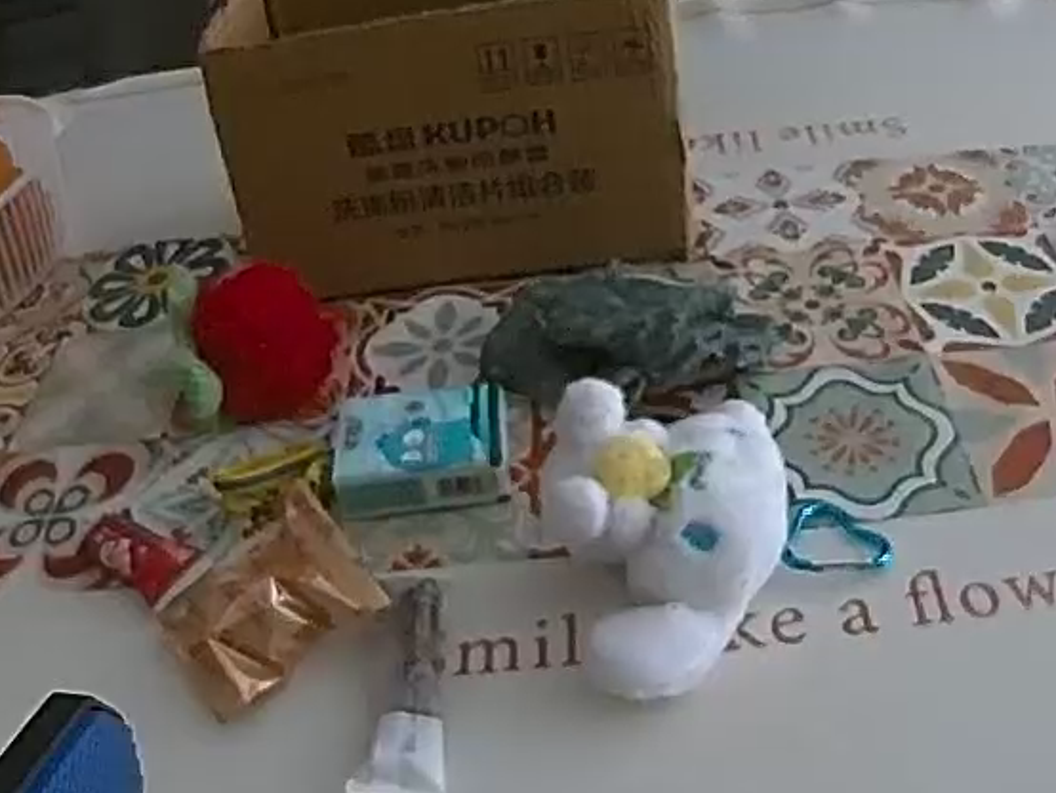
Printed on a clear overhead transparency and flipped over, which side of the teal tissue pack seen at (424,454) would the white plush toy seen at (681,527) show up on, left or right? left
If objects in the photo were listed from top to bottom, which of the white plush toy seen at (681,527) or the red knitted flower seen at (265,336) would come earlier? the red knitted flower
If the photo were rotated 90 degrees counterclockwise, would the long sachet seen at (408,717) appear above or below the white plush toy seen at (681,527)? below
